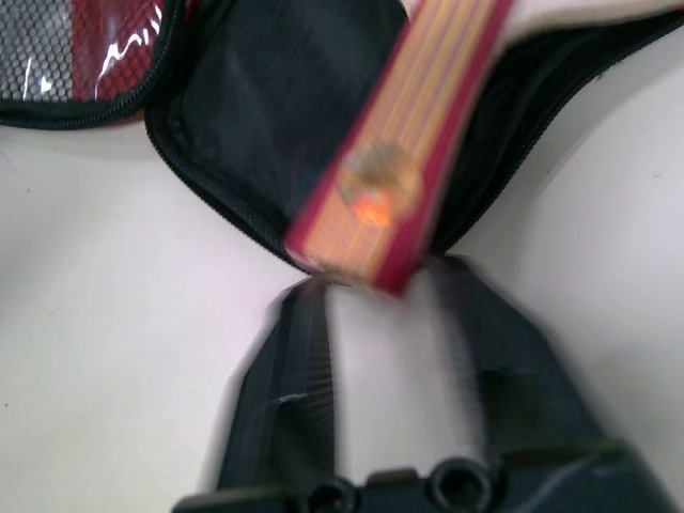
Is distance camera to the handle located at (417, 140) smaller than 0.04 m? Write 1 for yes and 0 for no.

0

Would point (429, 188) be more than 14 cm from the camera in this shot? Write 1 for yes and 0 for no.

0

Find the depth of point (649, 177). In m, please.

~0.115 m.

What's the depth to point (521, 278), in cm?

~11.2 cm.

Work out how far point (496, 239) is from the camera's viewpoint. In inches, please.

~4.5 in.

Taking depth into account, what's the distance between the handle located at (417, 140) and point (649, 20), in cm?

~8.1 cm.

